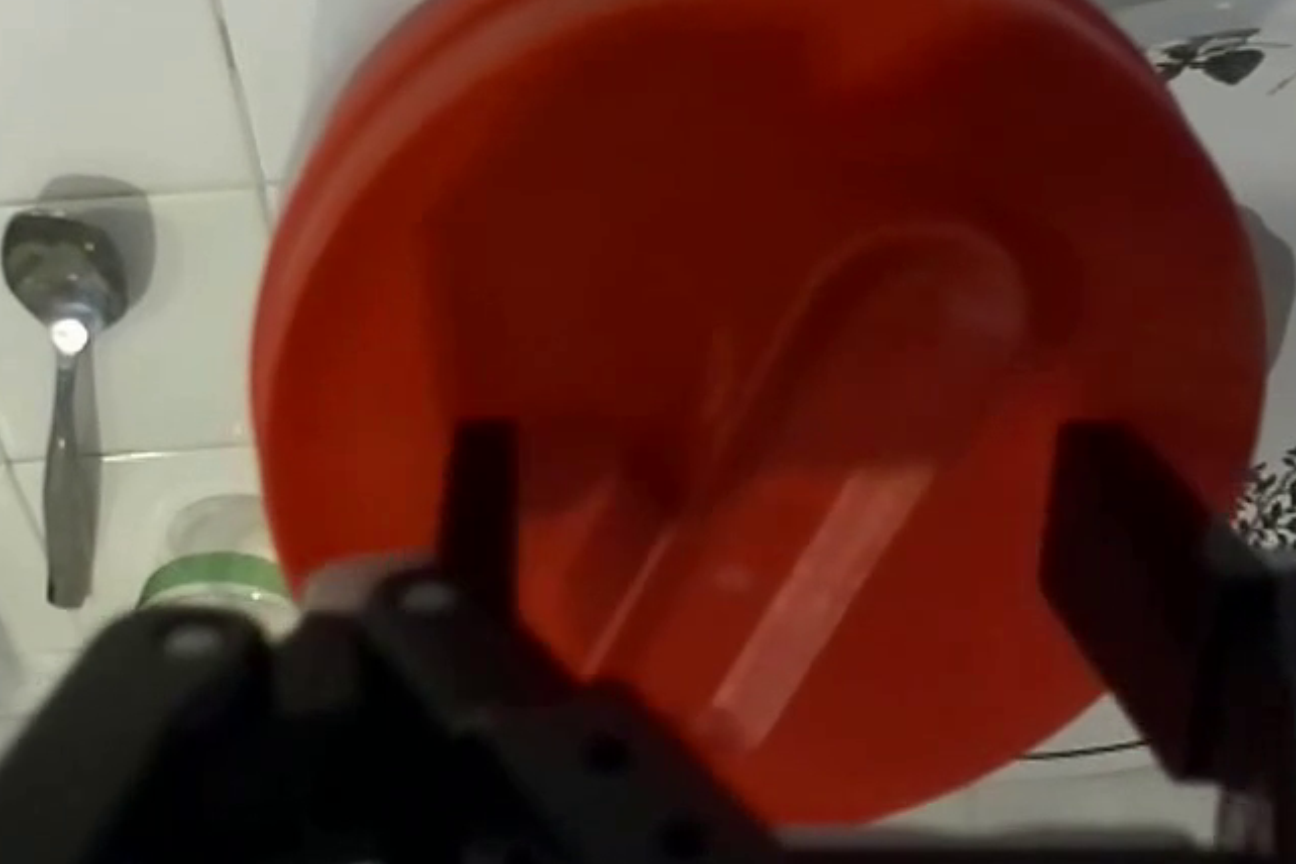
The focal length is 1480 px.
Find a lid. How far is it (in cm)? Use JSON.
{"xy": [766, 217], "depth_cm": 15.2}
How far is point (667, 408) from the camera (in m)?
0.162
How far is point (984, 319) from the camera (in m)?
0.148
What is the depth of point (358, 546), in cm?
17.3
